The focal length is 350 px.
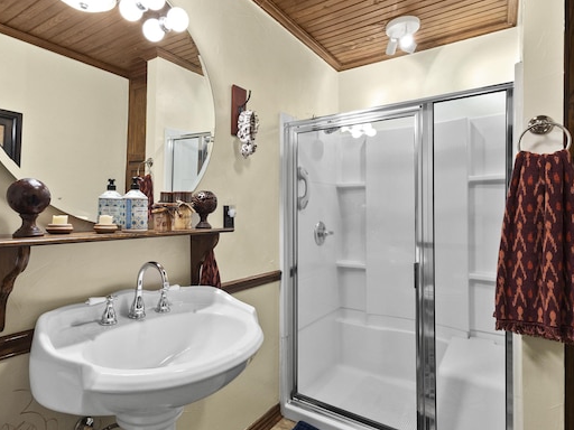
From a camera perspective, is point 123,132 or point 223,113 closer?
point 123,132

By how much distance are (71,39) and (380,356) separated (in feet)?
7.36

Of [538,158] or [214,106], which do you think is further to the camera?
[214,106]

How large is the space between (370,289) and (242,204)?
104cm

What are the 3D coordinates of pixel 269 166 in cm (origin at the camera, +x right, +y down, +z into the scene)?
(-11, -29, 208)

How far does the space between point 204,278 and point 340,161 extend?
1229 mm

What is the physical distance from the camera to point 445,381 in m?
1.85

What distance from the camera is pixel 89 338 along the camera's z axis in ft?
3.37

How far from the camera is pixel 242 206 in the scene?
1.86 metres

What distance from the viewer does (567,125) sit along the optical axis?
1.42 meters

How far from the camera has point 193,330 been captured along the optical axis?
1260 mm

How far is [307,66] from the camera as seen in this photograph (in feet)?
8.24

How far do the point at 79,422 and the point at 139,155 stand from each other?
929 mm

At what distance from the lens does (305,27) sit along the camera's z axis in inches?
91.1

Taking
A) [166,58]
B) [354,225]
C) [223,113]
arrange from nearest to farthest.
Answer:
[166,58]
[223,113]
[354,225]

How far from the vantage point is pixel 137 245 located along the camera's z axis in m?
1.31

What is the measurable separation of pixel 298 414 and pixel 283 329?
49 cm

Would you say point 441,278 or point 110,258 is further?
point 441,278

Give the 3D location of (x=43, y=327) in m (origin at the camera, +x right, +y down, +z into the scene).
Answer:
(-0.68, 0.31, 0.94)

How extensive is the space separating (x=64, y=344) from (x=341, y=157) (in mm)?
1810

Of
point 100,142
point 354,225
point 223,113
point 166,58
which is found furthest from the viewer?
point 354,225

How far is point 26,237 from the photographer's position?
0.87 meters

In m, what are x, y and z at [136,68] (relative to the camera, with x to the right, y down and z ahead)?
(-0.58, -0.56, 1.31)
